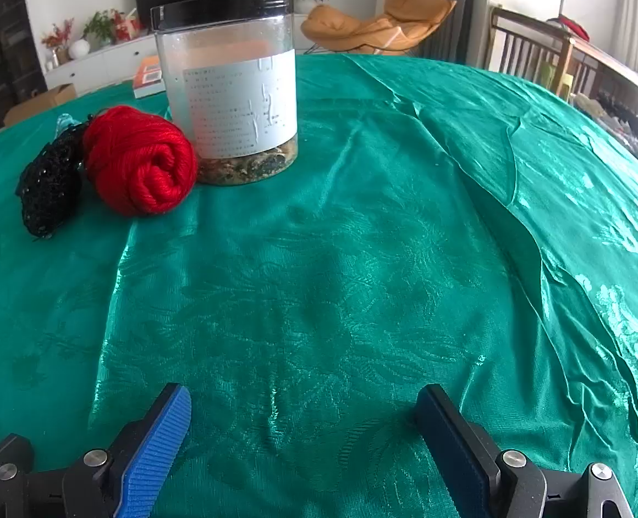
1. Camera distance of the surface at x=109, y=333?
approx. 5.1 inches
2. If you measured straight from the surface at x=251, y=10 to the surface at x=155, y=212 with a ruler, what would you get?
approx. 4.8 inches
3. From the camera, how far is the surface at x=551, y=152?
approx. 11.3 inches
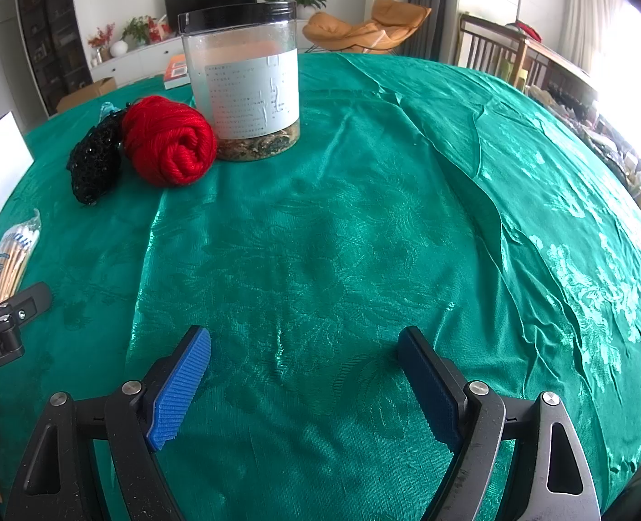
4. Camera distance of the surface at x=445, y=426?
approx. 2.6 inches
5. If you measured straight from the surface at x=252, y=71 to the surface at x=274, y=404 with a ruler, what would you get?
approx. 7.3 inches
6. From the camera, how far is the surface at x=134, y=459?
approx. 1.6 inches
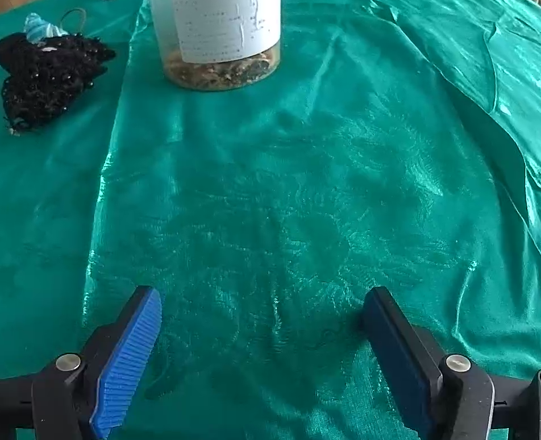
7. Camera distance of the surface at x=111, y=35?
approx. 10.5 inches
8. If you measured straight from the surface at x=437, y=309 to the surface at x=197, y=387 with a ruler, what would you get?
approx. 3.6 inches
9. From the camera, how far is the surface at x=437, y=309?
approx. 4.8 inches
